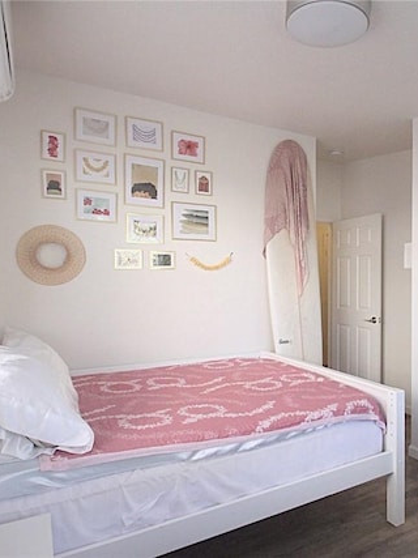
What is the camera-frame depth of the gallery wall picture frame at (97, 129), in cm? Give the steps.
Opposite edges: (74, 125), (116, 125)
Physical span across the view ≈ 28.2 cm
Span in pixels = 116 - 74 = 42 px
Focal length ≈ 400 px
Depth = focal length · physical span / span in pixels = 400 · 28.2 / 42 = 268.6 cm
